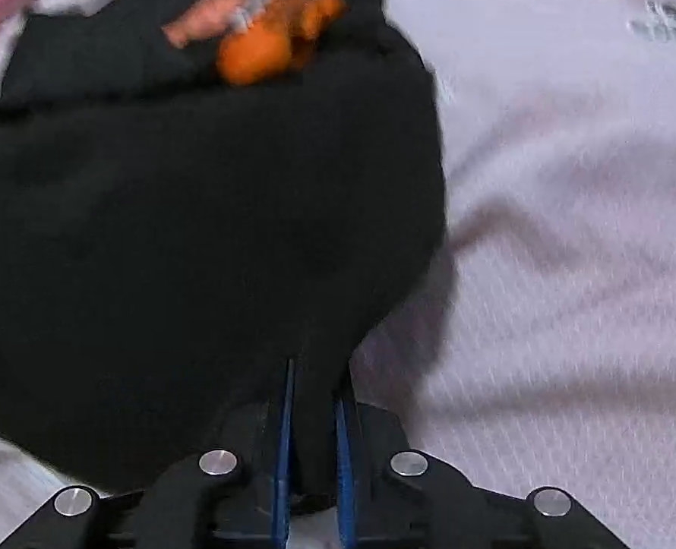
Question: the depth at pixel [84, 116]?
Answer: 25.5cm

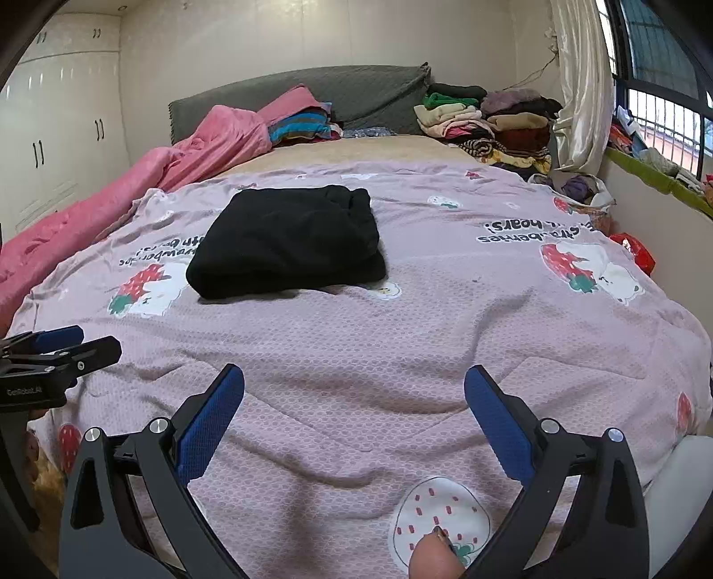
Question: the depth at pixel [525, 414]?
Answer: 6.8cm

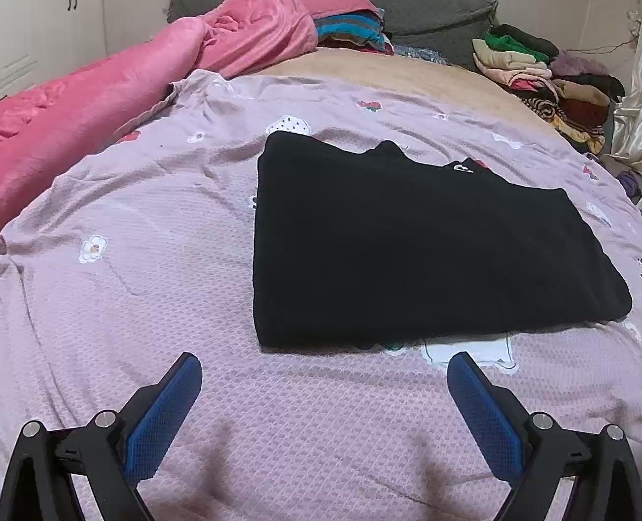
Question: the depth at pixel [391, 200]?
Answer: 26.6cm

